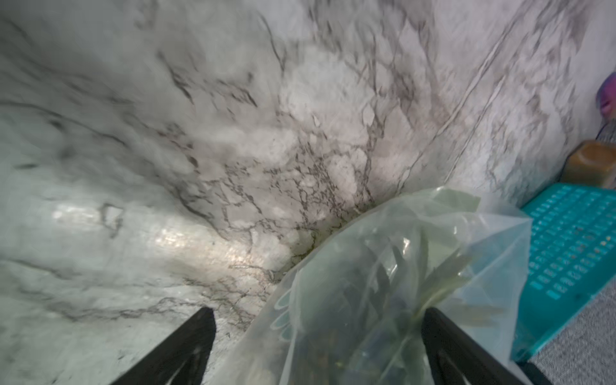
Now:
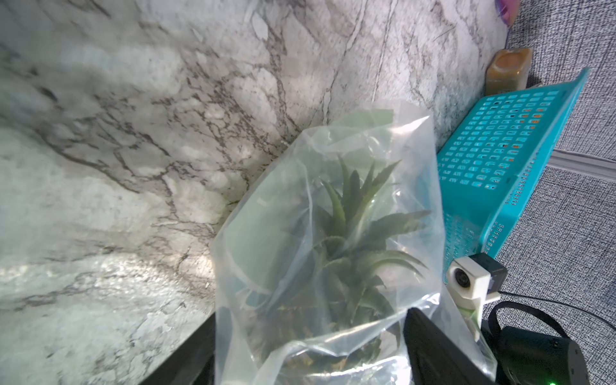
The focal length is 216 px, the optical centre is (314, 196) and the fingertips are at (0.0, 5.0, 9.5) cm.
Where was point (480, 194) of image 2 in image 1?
[539, 299]
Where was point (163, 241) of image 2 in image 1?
[232, 281]
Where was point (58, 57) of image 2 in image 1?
[210, 136]
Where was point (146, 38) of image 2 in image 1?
[277, 123]
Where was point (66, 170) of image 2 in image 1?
[184, 218]
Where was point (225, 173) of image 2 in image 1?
[299, 231]
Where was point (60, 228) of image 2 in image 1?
[164, 262]
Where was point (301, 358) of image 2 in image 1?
out of view
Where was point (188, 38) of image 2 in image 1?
[308, 123]
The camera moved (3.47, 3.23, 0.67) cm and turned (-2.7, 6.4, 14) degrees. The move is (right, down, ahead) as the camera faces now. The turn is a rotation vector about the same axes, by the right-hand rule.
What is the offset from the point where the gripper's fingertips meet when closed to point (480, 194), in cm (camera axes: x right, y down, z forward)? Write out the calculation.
Match in image 1: (539, 299)
Lens distortion: small, but non-square pixels can throw off triangulation
Depth ≈ 24.0 cm
Right of the camera = (x − centre x) × depth / focal length = (480 − 314) × 24.0 / 216 = 18.4 cm
Down from the camera = (y − centre y) × depth / focal length = (194 − 196) × 24.0 / 216 = -0.2 cm
From the fingertips = (right, down, depth) − fingertips = (18.4, -0.2, 24.0) − (0.0, 5.0, 9.5) = (18.4, -5.2, 14.5) cm
Would closing now pinch that exact spot? no
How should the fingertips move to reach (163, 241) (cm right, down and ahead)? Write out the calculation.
Match in image 1: (232, 281)
Lens distortion: small
With the camera's turn undone = (232, 281) rotated by (2.7, -6.4, -14) degrees = (228, 294)
Disparity in x = 228 − 163 = 65 px
Pixels from centre = 228 − 314 = -86 px
Depth = (focal length × move right − pixels from centre × move ahead) / disparity = (216 × 3.47 − (-86) × 0.67) / 65 = (749.52 − (-57.62)) / 65 = 807.14 / 65 = 12.4 cm
Right of the camera = (x − centre x) × depth / focal length = (163 − 314) × 12.4 / 216 = -8.7 cm
Down from the camera = (y − centre y) × depth / focal length = (241 − 196) × 12.4 / 216 = 2.6 cm
From the fingertips = (right, down, depth) − fingertips = (-8.7, 2.6, 12.4) − (0.0, 5.0, 9.5) = (-8.7, -2.4, 2.9) cm
Would closing now pinch that exact spot? no
